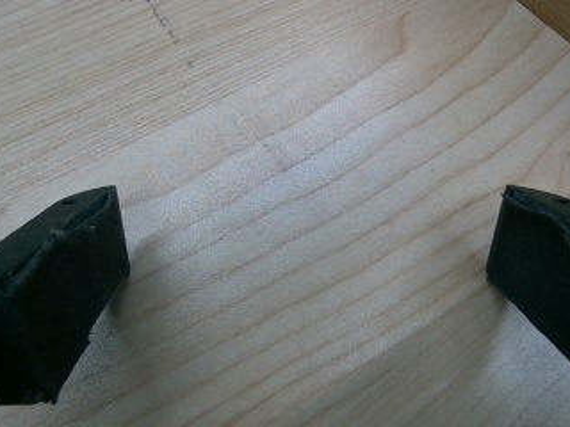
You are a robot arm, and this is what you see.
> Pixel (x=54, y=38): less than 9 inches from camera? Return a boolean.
True
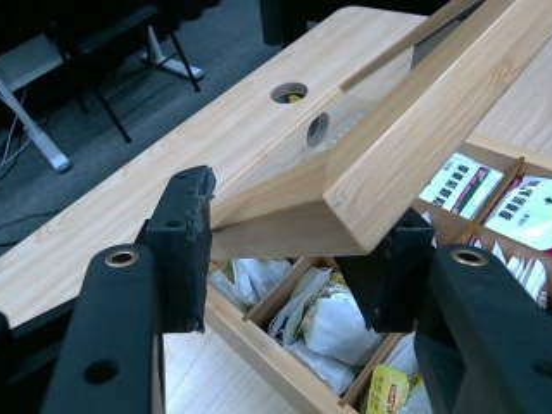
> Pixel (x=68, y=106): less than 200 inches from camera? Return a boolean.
True
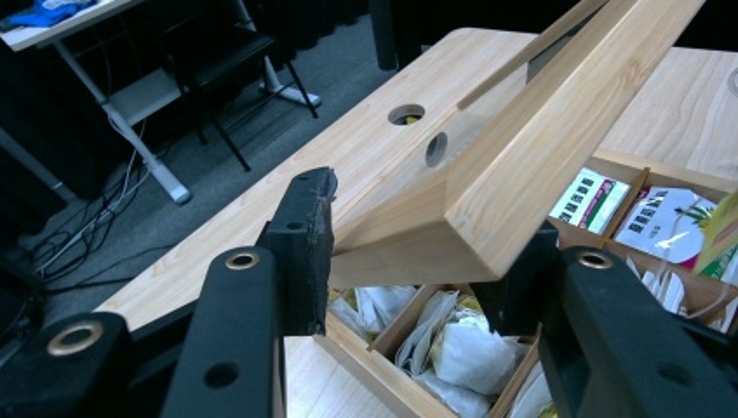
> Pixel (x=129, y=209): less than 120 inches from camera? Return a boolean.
True
